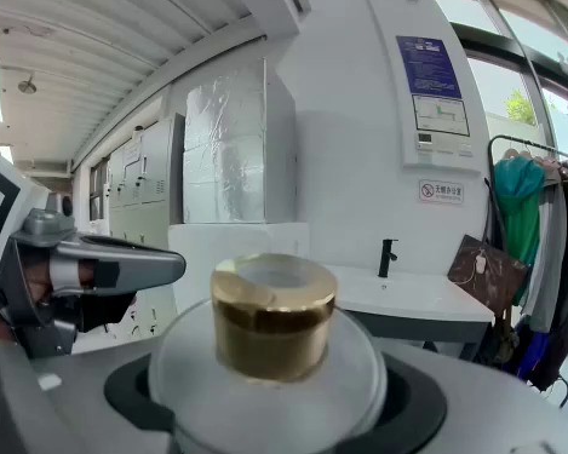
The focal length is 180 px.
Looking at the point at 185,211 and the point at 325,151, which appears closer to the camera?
the point at 185,211

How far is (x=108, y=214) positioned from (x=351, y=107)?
1.82 meters

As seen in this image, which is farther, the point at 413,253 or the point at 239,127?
the point at 413,253

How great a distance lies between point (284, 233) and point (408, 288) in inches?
21.52

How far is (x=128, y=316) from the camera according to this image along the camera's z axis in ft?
3.33

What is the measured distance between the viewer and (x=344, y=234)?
929 mm

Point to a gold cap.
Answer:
[275,314]

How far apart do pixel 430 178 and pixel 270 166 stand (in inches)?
30.82

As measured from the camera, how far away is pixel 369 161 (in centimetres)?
87.8

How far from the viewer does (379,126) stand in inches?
33.42

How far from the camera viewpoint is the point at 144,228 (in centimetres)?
85.1

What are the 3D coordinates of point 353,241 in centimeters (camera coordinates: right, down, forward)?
(35.6, 7.1, 91.6)

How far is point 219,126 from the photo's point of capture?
674 millimetres

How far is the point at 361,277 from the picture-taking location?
0.77 m

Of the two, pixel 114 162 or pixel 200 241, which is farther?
pixel 114 162

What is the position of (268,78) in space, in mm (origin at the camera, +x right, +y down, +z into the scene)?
(-51, -578, 611)

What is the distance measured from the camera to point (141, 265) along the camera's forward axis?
109mm

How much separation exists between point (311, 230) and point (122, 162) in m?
1.30
